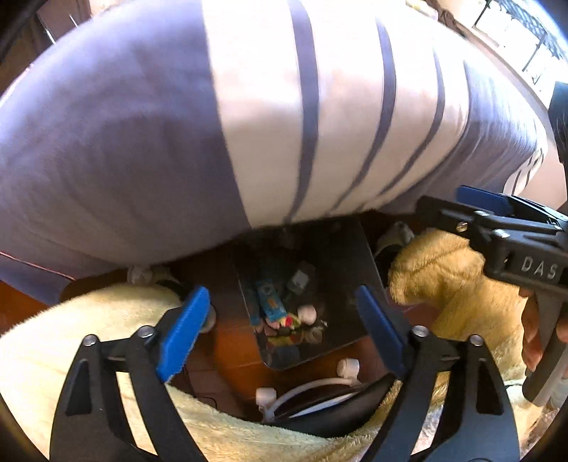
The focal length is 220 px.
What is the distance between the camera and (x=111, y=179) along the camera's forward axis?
9.7 cm

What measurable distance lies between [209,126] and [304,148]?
2.27 inches

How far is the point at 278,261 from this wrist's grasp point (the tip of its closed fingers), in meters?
0.36

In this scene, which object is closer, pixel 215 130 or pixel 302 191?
pixel 215 130

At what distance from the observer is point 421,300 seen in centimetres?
34.3

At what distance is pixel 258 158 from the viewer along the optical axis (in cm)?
12.5

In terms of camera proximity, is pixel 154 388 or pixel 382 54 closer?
pixel 154 388

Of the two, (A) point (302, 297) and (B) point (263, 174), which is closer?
(B) point (263, 174)

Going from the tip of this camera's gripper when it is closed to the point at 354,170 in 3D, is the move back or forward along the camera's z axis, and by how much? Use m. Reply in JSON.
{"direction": "forward", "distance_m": 0.033}

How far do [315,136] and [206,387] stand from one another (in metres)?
0.54

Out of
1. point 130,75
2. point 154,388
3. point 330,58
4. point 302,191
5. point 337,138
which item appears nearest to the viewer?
point 154,388

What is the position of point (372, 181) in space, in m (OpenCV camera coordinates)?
(0.083, -0.045, 0.193)

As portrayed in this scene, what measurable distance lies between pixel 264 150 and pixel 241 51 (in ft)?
0.19

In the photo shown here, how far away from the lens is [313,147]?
5.02 inches

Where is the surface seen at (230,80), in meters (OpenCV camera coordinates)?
(-0.026, -0.071, 0.085)

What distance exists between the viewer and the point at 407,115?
0.12 m

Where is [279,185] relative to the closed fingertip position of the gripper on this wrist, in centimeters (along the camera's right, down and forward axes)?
(-0.4, -6.6, 2.7)

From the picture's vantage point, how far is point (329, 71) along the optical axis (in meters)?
0.09

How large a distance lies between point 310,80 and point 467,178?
0.25 m

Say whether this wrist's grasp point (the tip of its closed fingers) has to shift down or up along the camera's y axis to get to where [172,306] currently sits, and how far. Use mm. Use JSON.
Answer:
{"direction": "down", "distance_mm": 86}

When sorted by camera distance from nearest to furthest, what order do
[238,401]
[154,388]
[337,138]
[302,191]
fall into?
[154,388], [337,138], [302,191], [238,401]

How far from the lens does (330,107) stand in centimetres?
10.7

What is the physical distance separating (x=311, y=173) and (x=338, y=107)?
5.6 cm

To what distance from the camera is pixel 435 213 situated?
105 mm

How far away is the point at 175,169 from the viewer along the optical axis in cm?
11.1

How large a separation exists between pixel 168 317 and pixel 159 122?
0.304 ft

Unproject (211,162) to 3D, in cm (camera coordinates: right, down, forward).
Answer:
(-4.2, -3.8, 11.7)
